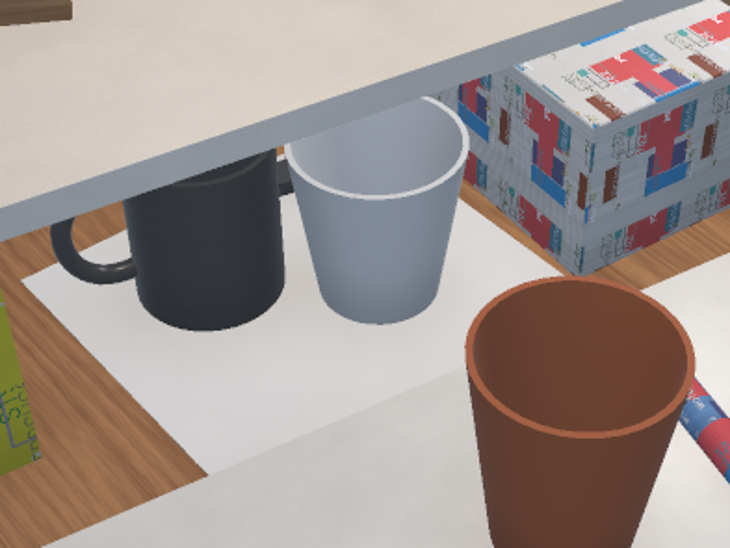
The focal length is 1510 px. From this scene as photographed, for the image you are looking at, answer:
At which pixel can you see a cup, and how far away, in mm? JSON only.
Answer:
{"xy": [381, 234], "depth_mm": 696}

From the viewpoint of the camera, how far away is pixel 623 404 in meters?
0.62

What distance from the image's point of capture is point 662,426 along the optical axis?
1.800 feet

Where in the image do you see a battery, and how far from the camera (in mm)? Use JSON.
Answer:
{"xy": [723, 443], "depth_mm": 651}

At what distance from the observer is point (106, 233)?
804mm

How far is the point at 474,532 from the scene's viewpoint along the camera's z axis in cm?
64.0

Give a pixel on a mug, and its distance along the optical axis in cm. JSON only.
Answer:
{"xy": [197, 247], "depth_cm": 70.9}

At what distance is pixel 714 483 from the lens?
0.66 meters

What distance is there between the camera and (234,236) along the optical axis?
0.71 meters

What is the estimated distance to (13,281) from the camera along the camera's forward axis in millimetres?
777

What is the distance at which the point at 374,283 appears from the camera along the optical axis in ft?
2.37
